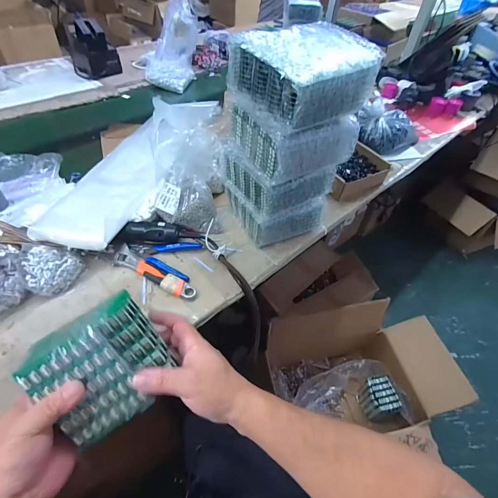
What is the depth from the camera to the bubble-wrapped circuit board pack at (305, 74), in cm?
43.4
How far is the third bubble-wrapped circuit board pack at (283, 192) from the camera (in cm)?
56.9
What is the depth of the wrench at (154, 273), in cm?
53.1
